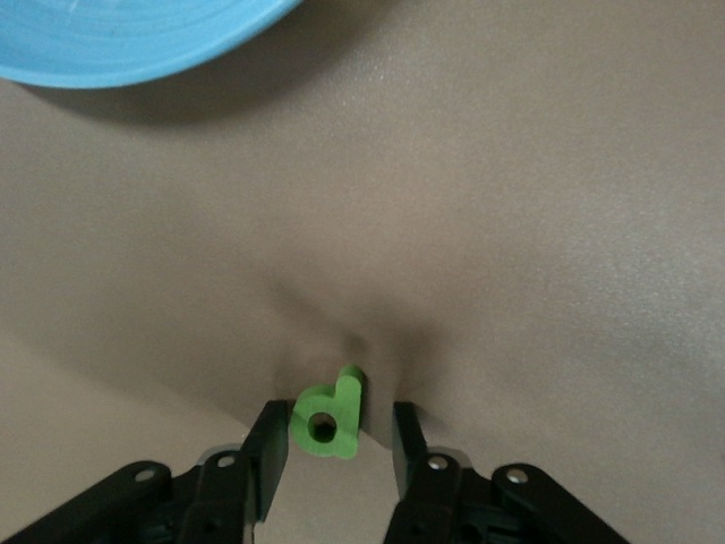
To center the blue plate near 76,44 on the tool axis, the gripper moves 7 cm left and 13 cm up.
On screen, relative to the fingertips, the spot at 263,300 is higher.
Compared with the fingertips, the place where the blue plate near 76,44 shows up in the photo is higher.
